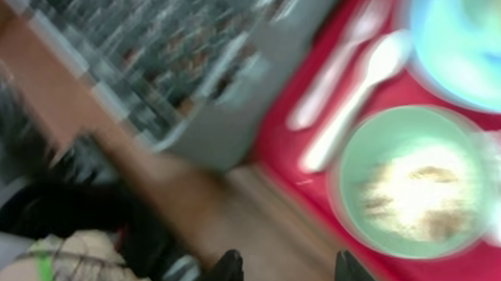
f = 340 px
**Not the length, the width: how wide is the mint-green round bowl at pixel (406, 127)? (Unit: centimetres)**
Looks like 13.0 cm.

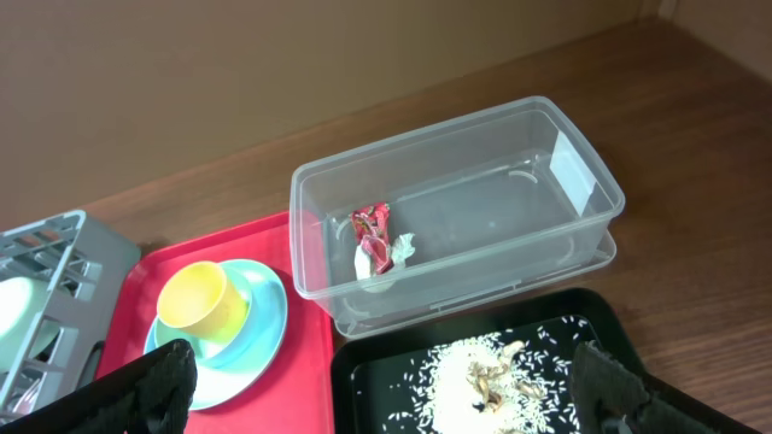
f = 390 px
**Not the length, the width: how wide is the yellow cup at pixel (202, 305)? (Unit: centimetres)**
Looks like 9.2 cm.

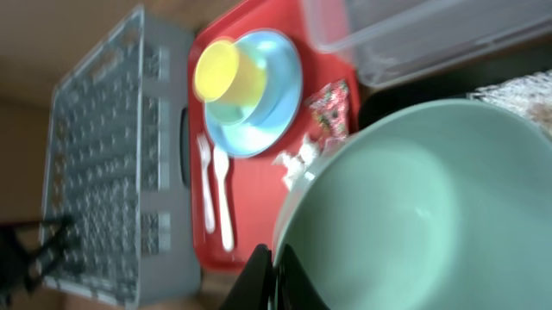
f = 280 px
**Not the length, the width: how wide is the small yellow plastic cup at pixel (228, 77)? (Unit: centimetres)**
Looks like 9.4 cm.

